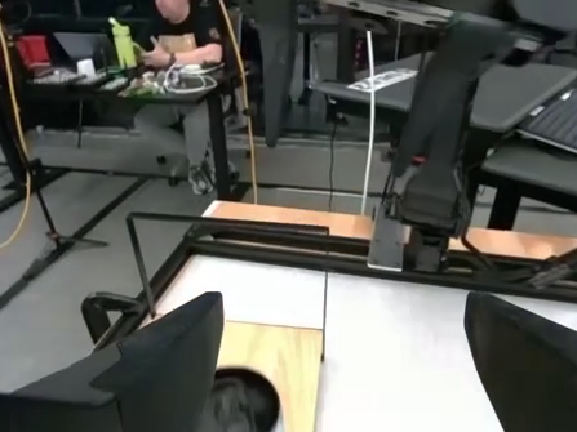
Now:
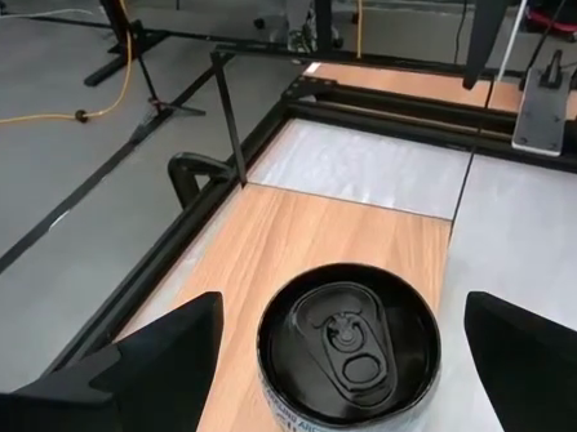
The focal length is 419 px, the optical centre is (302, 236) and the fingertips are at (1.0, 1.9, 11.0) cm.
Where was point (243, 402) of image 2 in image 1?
out of view
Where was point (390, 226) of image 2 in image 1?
[276, 338]
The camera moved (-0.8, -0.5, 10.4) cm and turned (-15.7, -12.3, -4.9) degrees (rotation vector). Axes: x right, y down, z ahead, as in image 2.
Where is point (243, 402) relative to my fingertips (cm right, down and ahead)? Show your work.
Match in image 1: out of view, so can't triangulate
Depth by eye ≈ 27.1 cm
Right of the camera = (x - centre x) * depth / focal length = (243 - 302) * 27.1 / 419 = -3.8 cm
Down from the camera = (y - centre y) * depth / focal length = (402 - 236) * 27.1 / 419 = 10.7 cm
Offset = (right, down, depth) - fingertips = (-3.8, 10.7, 27.1) - (1.0, 1.9, 11.0) = (-4.8, 8.8, 16.1) cm
Between the fingers? no
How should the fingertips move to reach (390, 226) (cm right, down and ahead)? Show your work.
Match in image 1: (276, 338)
Lens distortion: small
Corrected for the turn = (276, 338) rotated by (15.7, 12.3, 4.9) degrees = (363, 223)
Shift in x = 363 - 390 = -27 px
Pixels from centre = 363 - 302 = 61 px
Depth = (focal length * move right - pixels from centre * move ahead) / shift = (419 * (-0.8) - 61 * 10.4) / (-27) = (-335.2 - 634.4) / (-27) = -969.6 / (-27) = 35.9 cm
Right of the camera = (x - centre x) * depth / focal length = (390 - 302) * 35.9 / 419 = 7.5 cm
Down from the camera = (y - centre y) * depth / focal length = (226 - 236) * 35.9 / 419 = -0.9 cm
Offset = (right, down, depth) - fingertips = (7.5, -0.9, 35.9) - (1.0, 1.9, 11.0) = (6.5, -2.8, 24.9) cm
Between the fingers? no
